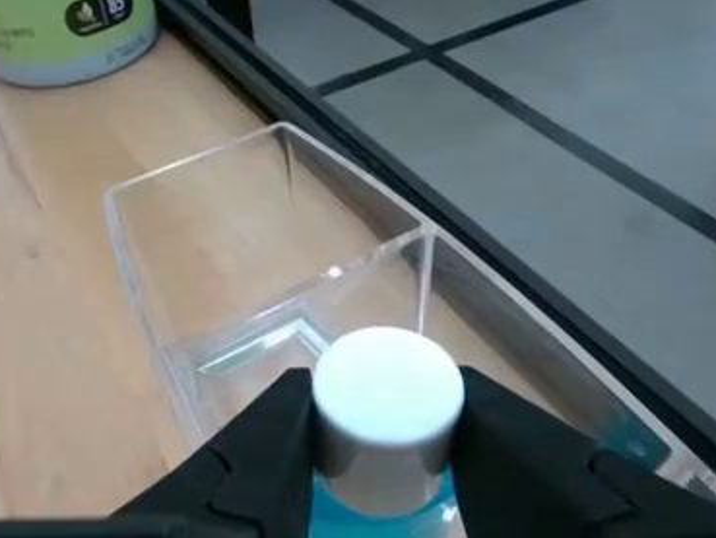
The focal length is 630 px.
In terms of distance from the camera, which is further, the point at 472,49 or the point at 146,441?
the point at 472,49

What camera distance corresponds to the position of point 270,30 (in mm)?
2241

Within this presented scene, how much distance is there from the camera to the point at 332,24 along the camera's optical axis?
225.8 cm

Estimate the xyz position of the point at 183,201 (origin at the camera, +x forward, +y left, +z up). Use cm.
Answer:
(27.5, 7.8, 3.0)

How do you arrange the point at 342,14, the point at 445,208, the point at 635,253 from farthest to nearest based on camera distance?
the point at 342,14 → the point at 635,253 → the point at 445,208

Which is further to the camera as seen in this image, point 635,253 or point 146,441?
point 635,253

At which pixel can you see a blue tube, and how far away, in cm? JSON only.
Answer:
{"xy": [377, 496], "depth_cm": 9.4}

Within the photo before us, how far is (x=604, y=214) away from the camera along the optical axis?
5.014 ft

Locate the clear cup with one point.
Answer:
(274, 265)

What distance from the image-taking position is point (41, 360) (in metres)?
0.215

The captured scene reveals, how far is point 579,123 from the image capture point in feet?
5.881

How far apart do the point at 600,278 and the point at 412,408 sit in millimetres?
1393

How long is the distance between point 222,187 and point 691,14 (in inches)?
95.49

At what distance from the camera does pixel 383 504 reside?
9.6 centimetres

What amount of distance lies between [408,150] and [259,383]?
1.563m

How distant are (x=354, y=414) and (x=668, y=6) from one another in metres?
2.599

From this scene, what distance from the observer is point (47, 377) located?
0.690ft

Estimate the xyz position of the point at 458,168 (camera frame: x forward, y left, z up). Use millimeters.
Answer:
(1659, -258, 261)

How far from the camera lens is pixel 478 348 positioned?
0.215 m
